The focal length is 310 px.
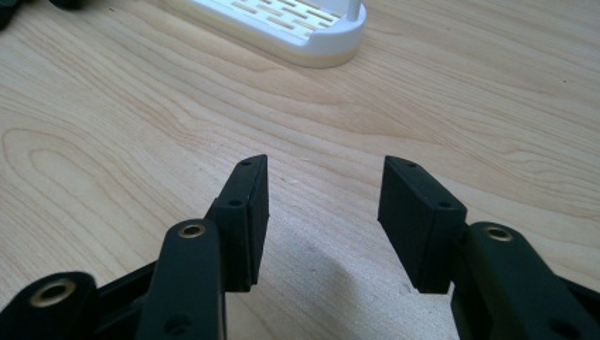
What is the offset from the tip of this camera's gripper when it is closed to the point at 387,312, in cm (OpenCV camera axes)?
(2.5, 4.8, 0.5)

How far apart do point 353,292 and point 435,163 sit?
0.08 metres

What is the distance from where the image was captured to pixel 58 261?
0.390 feet

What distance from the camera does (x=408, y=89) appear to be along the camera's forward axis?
199 mm

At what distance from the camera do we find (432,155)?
167 millimetres

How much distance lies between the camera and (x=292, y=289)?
0.393 feet

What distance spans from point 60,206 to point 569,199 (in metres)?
0.24

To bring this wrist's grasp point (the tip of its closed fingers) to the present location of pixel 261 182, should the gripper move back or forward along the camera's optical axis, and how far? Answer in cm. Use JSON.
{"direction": "back", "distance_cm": 2.3}

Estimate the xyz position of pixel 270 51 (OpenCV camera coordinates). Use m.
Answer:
(-0.019, -0.079, 0.207)

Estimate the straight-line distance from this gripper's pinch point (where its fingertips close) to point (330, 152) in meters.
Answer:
0.05

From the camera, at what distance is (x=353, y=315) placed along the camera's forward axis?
0.381ft

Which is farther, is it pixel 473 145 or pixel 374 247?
pixel 473 145

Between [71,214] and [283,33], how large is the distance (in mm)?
154

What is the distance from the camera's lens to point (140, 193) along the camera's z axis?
139 mm

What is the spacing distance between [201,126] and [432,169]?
125 mm

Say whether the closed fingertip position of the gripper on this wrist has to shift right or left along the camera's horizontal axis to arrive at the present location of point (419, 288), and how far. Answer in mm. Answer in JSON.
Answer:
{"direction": "right", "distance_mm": 22}

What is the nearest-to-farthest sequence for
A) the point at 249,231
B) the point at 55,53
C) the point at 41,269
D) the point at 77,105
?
1. the point at 249,231
2. the point at 41,269
3. the point at 77,105
4. the point at 55,53

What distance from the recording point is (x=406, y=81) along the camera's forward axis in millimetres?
204

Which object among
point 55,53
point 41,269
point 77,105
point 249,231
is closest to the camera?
point 249,231

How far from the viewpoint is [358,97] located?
0.625 ft

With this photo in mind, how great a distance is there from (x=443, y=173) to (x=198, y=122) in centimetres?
13.3

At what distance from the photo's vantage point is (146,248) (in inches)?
4.91

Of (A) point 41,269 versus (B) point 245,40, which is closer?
(A) point 41,269

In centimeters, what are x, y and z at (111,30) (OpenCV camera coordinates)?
(-13.0, -9.6, 21.1)

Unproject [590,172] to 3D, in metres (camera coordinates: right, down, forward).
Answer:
(0.162, 0.001, 0.170)

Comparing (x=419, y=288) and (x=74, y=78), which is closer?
(x=419, y=288)

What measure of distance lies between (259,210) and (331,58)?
14.4 centimetres
